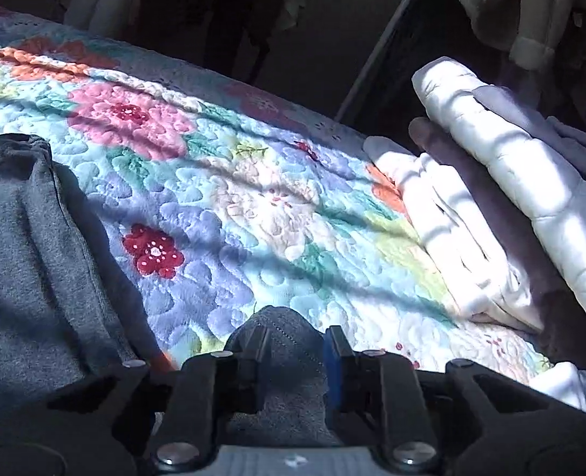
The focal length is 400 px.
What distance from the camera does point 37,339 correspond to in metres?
0.17

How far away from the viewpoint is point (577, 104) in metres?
0.98

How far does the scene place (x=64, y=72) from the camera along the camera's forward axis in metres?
0.42

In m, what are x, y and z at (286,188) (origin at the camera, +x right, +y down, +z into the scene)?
(-0.007, -0.055, 0.439)

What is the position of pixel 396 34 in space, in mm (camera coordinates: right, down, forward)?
(279, -552, 965)

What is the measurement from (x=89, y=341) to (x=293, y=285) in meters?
0.17

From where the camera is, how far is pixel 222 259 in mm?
312

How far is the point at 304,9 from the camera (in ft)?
2.92

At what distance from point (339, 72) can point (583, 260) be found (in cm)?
89.1

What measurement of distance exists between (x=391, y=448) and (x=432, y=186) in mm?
502

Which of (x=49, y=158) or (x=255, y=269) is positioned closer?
(x=49, y=158)

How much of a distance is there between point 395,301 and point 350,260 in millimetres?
61

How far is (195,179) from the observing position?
1.240 ft

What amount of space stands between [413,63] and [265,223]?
81.7 centimetres

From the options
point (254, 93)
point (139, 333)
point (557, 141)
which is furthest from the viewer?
point (254, 93)

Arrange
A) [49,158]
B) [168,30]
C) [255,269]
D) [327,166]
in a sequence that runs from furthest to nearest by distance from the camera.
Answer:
[168,30]
[327,166]
[255,269]
[49,158]

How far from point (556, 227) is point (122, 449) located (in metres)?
0.41

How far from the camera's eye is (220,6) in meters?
0.82

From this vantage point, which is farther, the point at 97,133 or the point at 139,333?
the point at 97,133

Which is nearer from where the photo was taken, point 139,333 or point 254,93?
point 139,333

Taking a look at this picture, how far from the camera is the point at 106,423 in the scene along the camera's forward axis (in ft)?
0.21

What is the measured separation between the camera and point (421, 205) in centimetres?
53.6

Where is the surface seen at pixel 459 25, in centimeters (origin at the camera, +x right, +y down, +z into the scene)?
(42.9, -55.1, 87.1)
